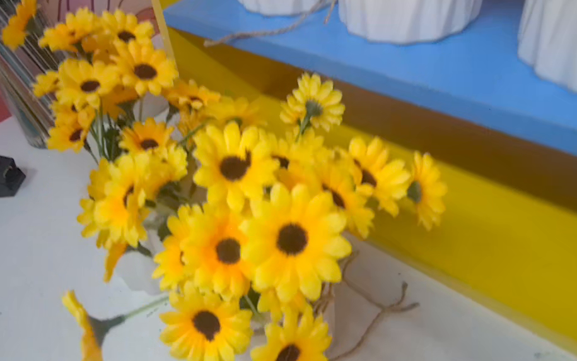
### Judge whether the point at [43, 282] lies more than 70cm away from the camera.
Nope.

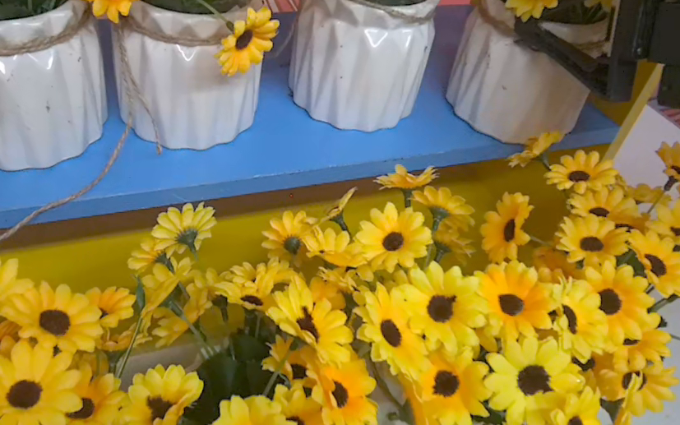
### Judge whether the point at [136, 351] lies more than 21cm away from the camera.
Yep.

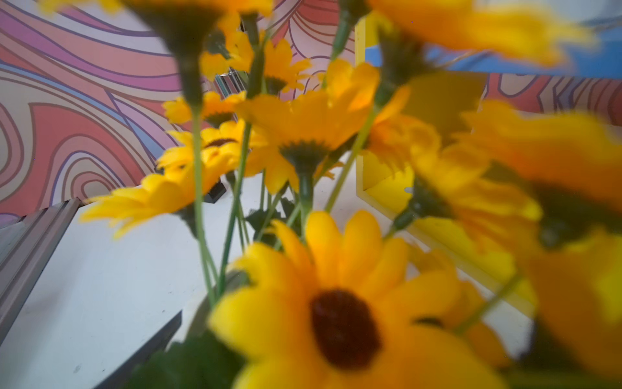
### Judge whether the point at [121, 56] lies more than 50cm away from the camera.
Nope.

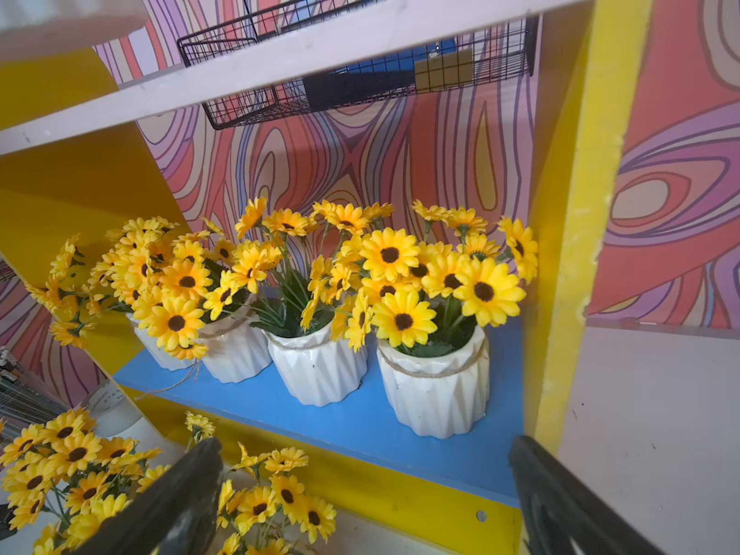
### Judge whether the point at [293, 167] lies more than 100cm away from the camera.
Nope.

